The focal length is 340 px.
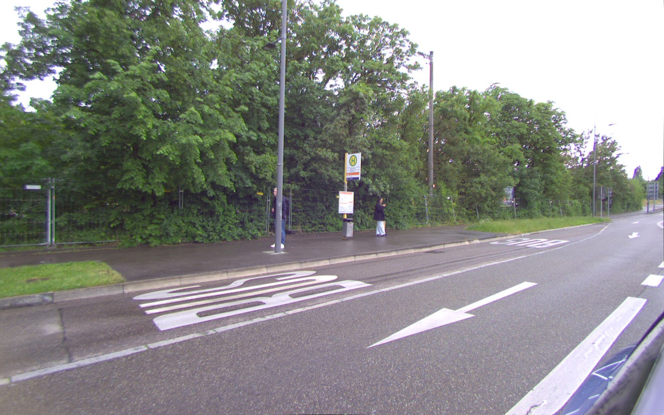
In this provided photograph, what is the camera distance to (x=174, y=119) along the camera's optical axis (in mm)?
10620

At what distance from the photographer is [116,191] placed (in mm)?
10921

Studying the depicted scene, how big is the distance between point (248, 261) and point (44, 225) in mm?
6691

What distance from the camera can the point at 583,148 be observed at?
178 ft

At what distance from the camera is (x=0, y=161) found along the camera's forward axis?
1008 centimetres

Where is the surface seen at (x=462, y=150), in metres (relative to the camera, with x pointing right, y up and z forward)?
(10.26, 3.92, 26.18)

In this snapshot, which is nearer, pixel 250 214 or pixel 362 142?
pixel 250 214

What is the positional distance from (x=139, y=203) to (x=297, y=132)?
24.7 feet

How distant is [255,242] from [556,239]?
13.8m

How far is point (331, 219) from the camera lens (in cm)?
1672

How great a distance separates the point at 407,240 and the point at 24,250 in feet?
39.4

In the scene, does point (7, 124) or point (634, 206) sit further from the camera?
point (634, 206)

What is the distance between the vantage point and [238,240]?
42.2ft

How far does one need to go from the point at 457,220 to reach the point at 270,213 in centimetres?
1678

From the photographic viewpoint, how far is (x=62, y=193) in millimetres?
10333

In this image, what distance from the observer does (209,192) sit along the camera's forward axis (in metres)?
11.4

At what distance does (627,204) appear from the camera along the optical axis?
62.9 metres

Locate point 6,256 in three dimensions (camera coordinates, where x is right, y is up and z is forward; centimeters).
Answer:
(-809, -128, 865)

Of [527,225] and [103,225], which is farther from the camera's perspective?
[527,225]

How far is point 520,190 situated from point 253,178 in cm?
2905

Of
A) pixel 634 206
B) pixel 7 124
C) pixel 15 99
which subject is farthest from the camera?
pixel 634 206

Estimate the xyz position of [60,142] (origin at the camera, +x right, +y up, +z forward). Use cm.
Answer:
(-779, 171, 999)

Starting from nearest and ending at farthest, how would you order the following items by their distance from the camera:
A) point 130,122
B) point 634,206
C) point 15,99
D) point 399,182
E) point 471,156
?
point 130,122, point 15,99, point 399,182, point 471,156, point 634,206
